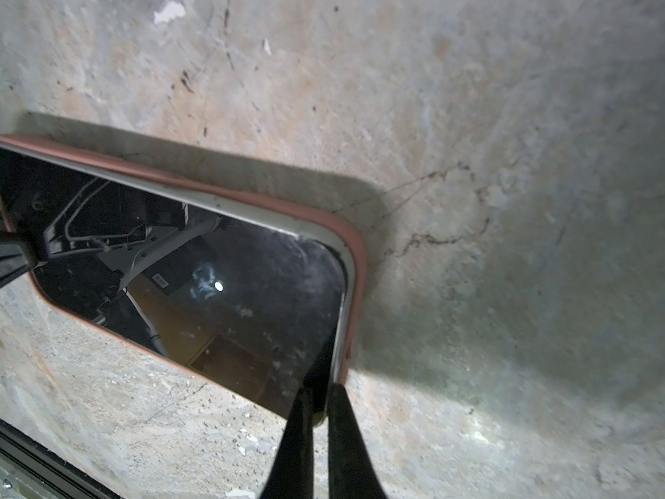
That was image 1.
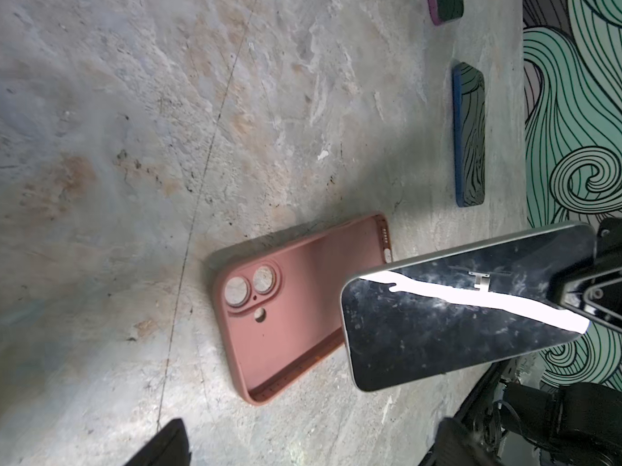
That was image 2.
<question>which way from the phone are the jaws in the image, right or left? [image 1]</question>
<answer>right</answer>
